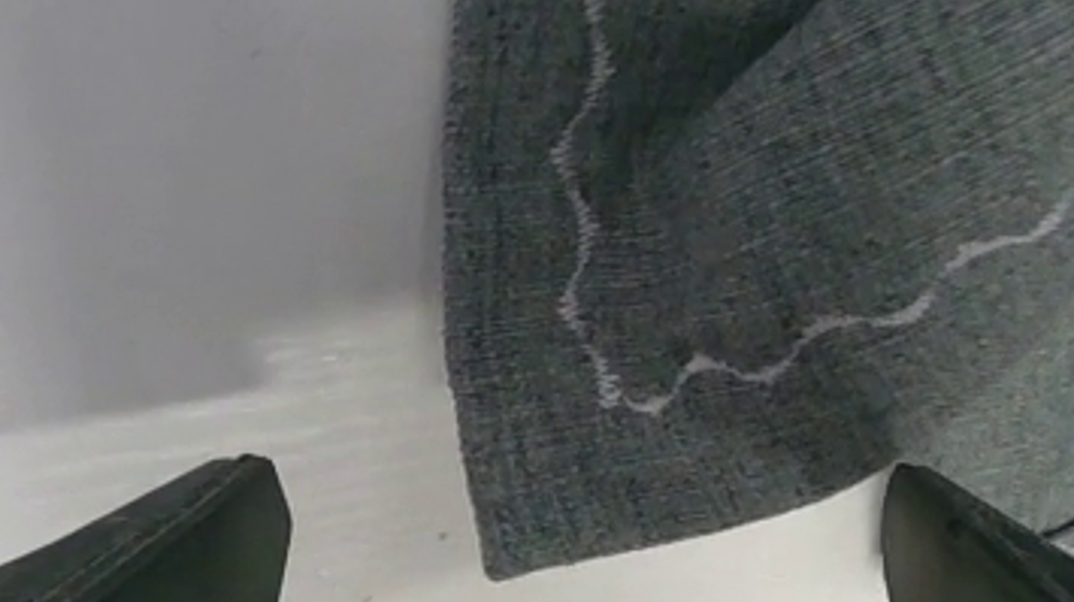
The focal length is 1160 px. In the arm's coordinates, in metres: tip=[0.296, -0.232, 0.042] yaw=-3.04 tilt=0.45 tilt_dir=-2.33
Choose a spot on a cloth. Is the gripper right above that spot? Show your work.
Cloth: at (1015, 28)
Where the gripper would land: (545, 406)
Gap right in the picture ~ 0.053 m
Gap up in the picture ~ 0.053 m
Picture right, in the arm's axes = (cos(yaw), sin(yaw)) = (cos(-3.04), sin(-3.04)) = (-0.995, -0.101)
Picture up, in the arm's axes = (-sin(yaw), cos(yaw)) = (0.101, -0.995)
Move = gap right * picture right + gap up * picture up = 0.053 * (-0.995, -0.101) + 0.053 * (0.101, -0.995) = (-0.047, -0.058) m
New position = tip + move = (0.296, -0.232) + (-0.047, -0.058) = (0.249, -0.290) m
Distance to move = sqrt((-0.047)**2 + (-0.058)**2) = 0.075 m
Lined up (within 0.02 m)? 0.075 >= 0.02, so no
